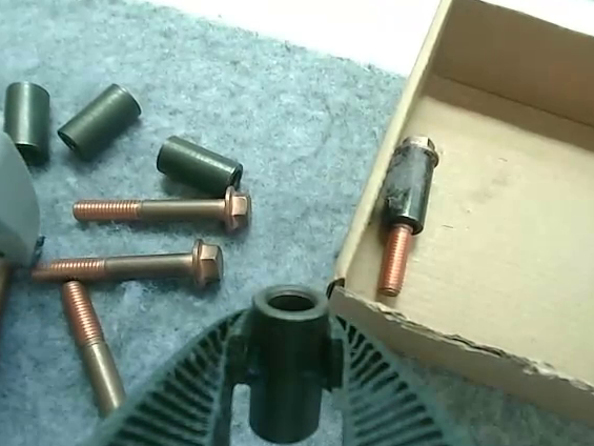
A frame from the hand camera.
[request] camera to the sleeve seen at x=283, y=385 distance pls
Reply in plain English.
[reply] Estimated at 0.109 metres.
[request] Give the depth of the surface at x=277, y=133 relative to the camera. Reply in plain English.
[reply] Approximately 0.234 metres.
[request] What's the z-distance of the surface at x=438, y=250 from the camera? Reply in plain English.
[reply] About 0.208 metres from the camera.
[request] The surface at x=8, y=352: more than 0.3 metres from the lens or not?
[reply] no
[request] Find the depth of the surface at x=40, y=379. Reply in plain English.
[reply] I'd estimate 0.180 metres.
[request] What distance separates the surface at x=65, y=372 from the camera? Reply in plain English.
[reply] That's 0.181 metres.
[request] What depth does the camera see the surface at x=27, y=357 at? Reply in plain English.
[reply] The surface at x=27, y=357 sits about 0.183 metres away.
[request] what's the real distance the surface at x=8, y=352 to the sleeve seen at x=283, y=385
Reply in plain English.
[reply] I'd say 0.130 metres.
